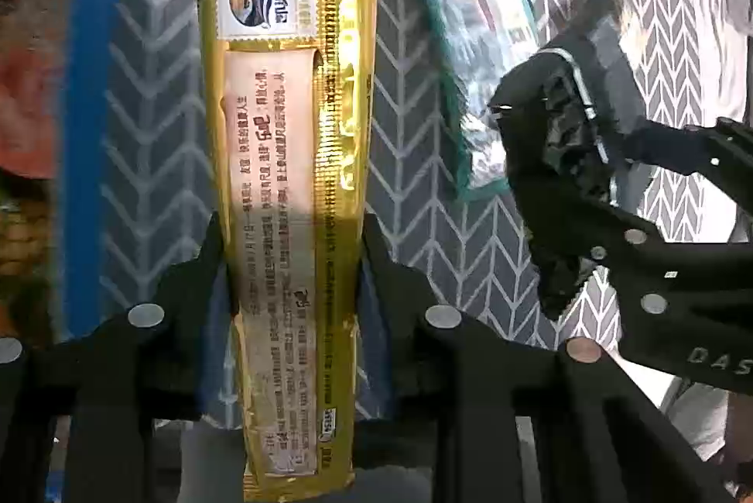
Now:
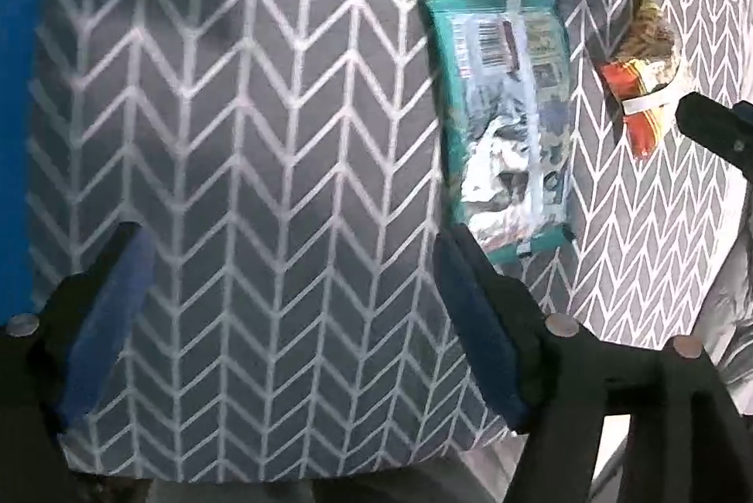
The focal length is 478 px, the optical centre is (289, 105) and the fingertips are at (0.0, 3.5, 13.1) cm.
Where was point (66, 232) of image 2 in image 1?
[134, 170]
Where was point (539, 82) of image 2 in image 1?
[512, 40]
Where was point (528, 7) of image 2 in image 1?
out of view
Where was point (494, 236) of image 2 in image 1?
[491, 166]
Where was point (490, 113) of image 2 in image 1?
[474, 62]
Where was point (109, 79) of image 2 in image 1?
[177, 44]
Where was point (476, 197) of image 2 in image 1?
[472, 129]
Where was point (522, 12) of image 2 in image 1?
out of view
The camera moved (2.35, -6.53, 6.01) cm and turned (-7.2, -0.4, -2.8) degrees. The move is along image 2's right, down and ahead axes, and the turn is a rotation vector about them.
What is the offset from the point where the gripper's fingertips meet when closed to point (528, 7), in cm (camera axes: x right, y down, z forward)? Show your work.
In image 1: out of view, so can't triangulate
Estimated depth ~ 25.1 cm
Right of the camera ~ 14.0 cm
Down from the camera ~ -5.8 cm
From the fingertips = (right, down, depth) - fingertips = (14.0, -5.8, 25.1) - (0.0, 3.5, 13.1) = (14.0, -9.3, 12.0) cm
Between the fingers? no
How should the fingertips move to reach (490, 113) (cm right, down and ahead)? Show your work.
In image 1: (474, 62)
Lens distortion: small
Without the rotation = (474, 62) rotated by (7.2, 0.4, 2.8) degrees = (485, 10)
Shift in y = 10 - 113 = -103 px
Pixels from centre = 10 - 105 = -95 px
Depth = (focal length * move down - pixels from centre * move ahead) / shift = (478 * (-6.53) - (-95) * 6.01) / (-103) = (-3121.34 - (-570.95)) / (-103) = -2550.39 / (-103) = 24.8 cm
Right of the camera ~ 11.1 cm
Down from the camera ~ 0.4 cm
From the fingertips = (right, down, depth) - fingertips = (11.1, 0.4, 24.8) - (0.0, 3.5, 13.1) = (11.1, -3.1, 11.7) cm
Between the fingers? no
